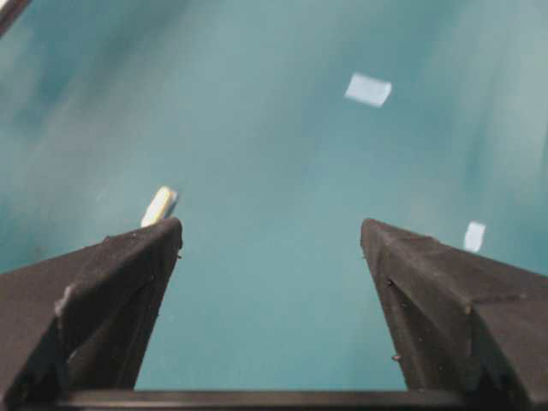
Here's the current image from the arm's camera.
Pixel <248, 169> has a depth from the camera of 329mm.
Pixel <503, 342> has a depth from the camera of 80mm.
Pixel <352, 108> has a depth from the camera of 355mm.
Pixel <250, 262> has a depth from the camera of 310mm.
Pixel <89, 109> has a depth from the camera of 323mm.
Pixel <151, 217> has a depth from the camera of 302mm.
